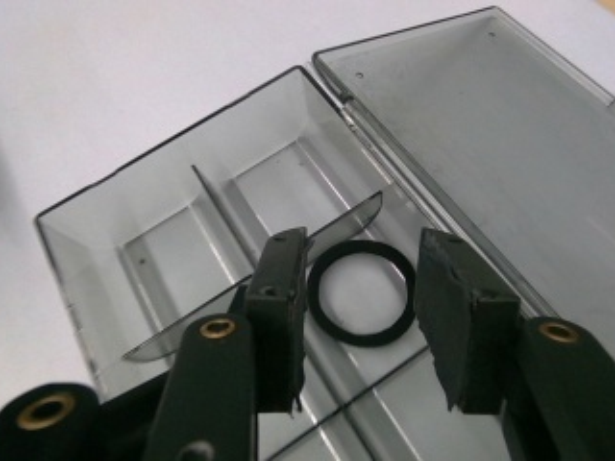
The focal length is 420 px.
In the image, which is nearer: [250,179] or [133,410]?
[133,410]

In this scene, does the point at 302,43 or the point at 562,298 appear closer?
the point at 562,298

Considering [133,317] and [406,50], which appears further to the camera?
[406,50]

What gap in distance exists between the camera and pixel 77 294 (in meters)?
0.157

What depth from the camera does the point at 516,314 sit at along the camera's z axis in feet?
0.228

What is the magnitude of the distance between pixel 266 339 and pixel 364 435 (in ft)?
0.342

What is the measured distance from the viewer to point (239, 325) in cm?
7.0

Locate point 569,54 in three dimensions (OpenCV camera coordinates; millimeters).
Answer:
(137, -92, 212)

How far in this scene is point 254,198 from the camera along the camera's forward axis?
206 millimetres

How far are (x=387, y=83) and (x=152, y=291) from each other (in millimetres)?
157

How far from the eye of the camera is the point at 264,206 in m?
0.204

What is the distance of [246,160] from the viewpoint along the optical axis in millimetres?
206

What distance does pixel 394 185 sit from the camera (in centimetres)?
15.7

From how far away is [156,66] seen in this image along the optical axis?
0.254 metres

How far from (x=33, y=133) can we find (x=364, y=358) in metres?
0.227

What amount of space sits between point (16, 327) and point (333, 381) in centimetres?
15.2

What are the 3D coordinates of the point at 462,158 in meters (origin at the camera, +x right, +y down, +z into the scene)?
(0.074, -0.035, 0.198)

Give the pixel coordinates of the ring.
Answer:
[360,337]
